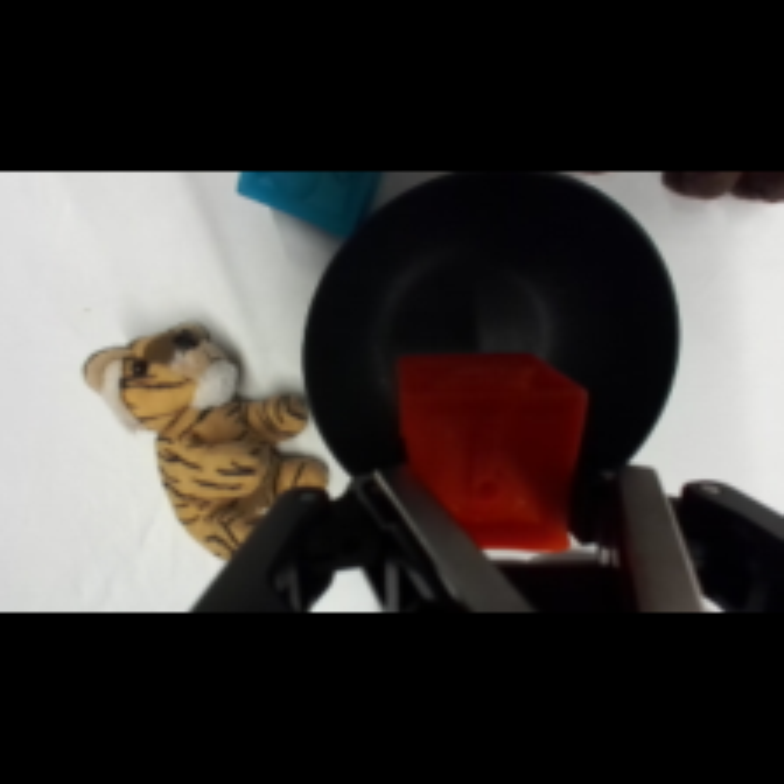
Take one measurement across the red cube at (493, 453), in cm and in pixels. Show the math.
Actual span: about 5.0 cm
Edge pixels: (407, 453), (575, 453)
Span in pixels = 575 - 407 = 168 px
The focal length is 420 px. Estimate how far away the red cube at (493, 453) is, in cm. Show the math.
Depth = focal length * actual span / span in pixels = 420 * 5.0 / 168 = 12.5 cm
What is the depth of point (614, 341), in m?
0.22
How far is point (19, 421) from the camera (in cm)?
28.3
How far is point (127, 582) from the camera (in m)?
0.32
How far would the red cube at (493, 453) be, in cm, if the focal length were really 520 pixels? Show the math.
Depth = focal length * actual span / span in pixels = 520 * 5.0 / 168 = 15.5 cm
